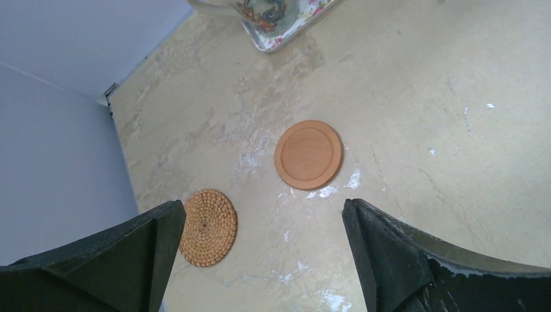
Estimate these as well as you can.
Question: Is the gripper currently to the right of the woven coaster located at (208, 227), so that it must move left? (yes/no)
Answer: Yes.

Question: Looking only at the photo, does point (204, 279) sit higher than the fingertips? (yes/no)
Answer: No.

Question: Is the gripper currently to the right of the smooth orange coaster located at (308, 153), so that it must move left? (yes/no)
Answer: No.

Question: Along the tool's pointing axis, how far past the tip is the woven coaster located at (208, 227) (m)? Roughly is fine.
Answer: 0.11 metres.

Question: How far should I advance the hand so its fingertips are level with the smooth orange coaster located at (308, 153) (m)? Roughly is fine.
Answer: 0.16 metres.

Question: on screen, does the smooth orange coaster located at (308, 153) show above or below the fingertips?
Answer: Above.

